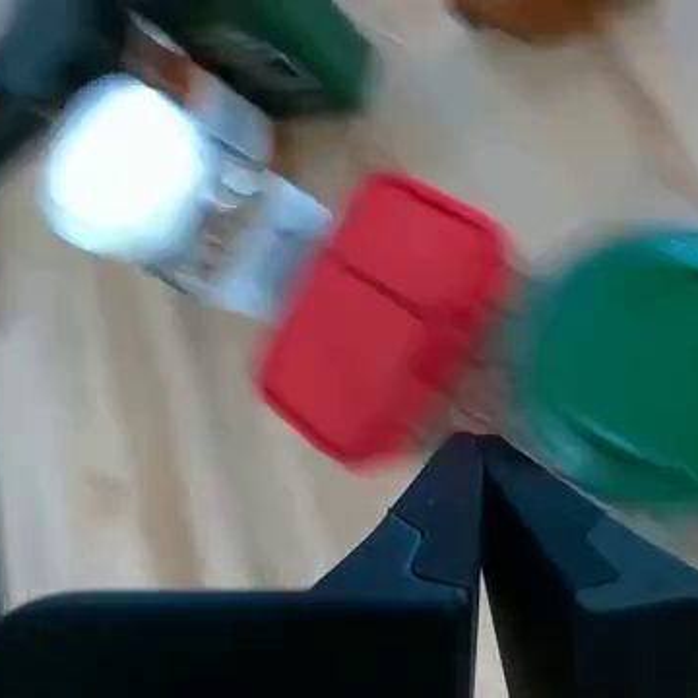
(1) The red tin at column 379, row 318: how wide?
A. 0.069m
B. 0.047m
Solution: B. 0.047m
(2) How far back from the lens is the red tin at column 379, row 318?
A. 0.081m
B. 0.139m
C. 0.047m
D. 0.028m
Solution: B. 0.139m
